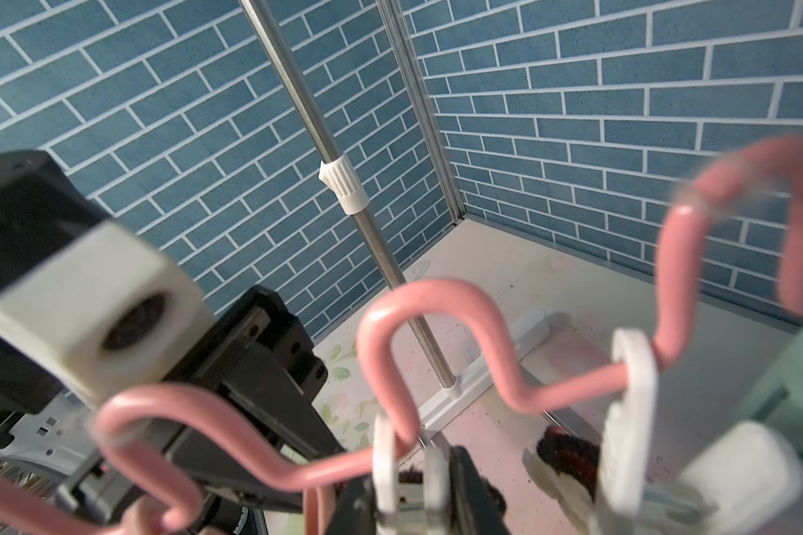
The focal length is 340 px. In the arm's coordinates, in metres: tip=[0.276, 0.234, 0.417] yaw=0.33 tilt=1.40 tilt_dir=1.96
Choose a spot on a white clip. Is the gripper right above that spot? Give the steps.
White clip: pixel (337, 174)
Where the gripper would land: (406, 461)
Error right in the image: about -0.072 m
Error up in the image: about 0.264 m
Image right, in the arm's axes = (cos(yaw), sin(yaw)) = (cos(0.33), sin(0.33)) = (0.946, 0.324)
Image up, in the arm's axes = (-sin(yaw), cos(yaw)) = (-0.324, 0.946)
Move = error right * image right + error up * image up = -0.072 * (0.946, 0.324) + 0.264 * (-0.324, 0.946) = (-0.154, 0.226) m
Goal = tip + move = (0.276, 0.234) + (-0.154, 0.226) = (0.122, 0.460) m
Length of the move = sqrt((-0.154)^2 + 0.226^2) = 0.273 m
Lined up (within 0.02 m)? 0.273 >= 0.02, so no
